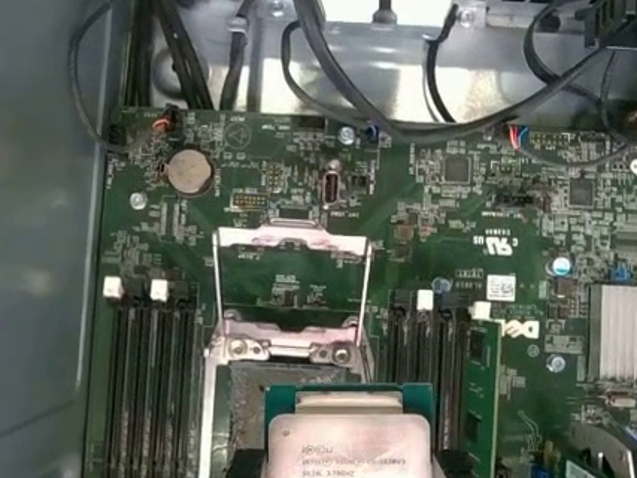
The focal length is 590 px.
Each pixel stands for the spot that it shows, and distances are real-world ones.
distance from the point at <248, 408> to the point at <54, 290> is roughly 9.7 centimeters
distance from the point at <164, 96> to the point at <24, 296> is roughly 12.6 centimeters
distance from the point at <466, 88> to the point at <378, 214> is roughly 7.8 centimeters
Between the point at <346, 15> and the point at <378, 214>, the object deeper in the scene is the point at <378, 214>.
